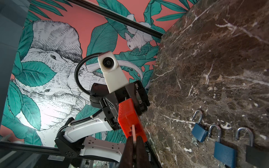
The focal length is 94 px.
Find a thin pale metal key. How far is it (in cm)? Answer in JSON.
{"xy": [133, 131], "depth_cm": 8.9}
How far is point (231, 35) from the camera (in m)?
0.259
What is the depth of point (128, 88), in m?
0.180
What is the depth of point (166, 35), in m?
0.670
